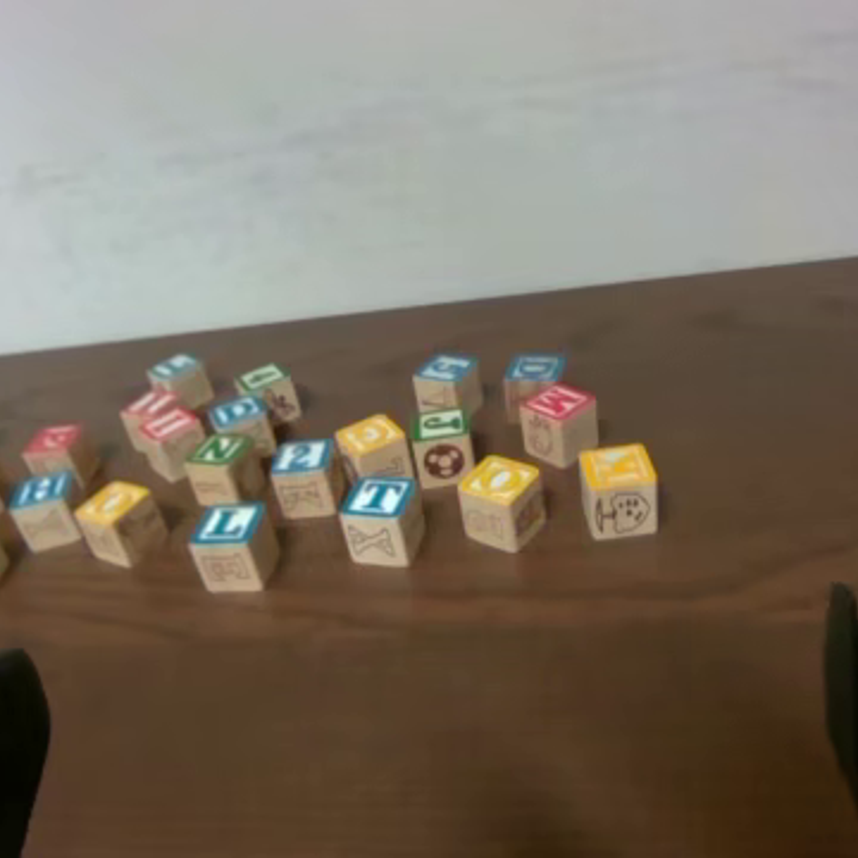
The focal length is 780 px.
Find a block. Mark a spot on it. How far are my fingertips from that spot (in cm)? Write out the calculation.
Where the fingertips would meet: at (415, 709), depth ≈ 9.5 cm
Block: at (501, 492), depth ≈ 35.3 cm
Ahead = object depth - fingertip depth = 35.3 - 9.5 = 25.8 cm
Right of the fingertips ≈ 3.9 cm
Down from the fingertips ≈ -0.4 cm
Straight-line distance = sqrt(ahead^2 + right^2 + down^2) = sqrt(25.8^2 + 3.9^2 + (-0.4)^2) = 26.1 cm
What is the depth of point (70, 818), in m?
0.282
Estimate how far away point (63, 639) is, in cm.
36.5
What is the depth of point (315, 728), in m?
0.298
